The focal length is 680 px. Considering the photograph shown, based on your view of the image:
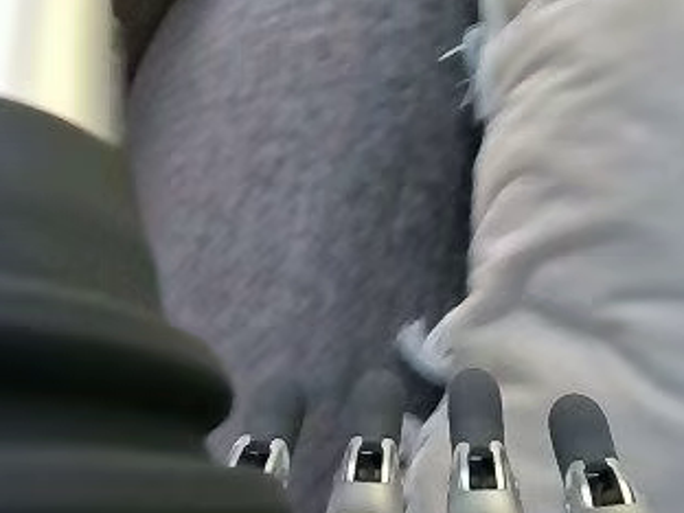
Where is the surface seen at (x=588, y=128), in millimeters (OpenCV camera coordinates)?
(101, -53, 276)

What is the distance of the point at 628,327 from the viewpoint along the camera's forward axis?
256 mm

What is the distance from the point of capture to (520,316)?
281 mm

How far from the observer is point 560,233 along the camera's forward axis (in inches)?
10.81

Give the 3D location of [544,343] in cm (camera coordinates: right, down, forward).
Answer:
(8.2, 3.5, 27.1)

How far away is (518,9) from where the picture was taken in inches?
12.55

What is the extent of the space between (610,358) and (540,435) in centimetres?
4.1

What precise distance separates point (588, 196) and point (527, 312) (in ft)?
0.177

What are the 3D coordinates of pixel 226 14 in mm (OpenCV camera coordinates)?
(-82, -172, 493)

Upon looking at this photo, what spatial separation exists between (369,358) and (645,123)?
0.537ft

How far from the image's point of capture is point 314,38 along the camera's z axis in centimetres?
38.1

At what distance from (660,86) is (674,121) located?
0.051ft

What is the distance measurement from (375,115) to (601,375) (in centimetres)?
16.9

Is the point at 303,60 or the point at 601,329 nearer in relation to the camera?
the point at 601,329

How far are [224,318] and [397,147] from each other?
0.444ft

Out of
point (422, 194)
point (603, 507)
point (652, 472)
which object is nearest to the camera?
point (603, 507)

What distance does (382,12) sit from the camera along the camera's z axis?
1.152 ft

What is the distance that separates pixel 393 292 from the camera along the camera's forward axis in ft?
1.104

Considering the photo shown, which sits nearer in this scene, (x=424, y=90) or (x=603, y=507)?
(x=603, y=507)

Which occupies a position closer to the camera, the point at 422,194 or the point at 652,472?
the point at 652,472

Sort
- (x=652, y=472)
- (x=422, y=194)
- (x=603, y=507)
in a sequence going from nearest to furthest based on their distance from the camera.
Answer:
(x=603, y=507) < (x=652, y=472) < (x=422, y=194)

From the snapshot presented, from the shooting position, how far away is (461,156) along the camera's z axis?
35.1 cm

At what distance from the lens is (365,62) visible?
351mm
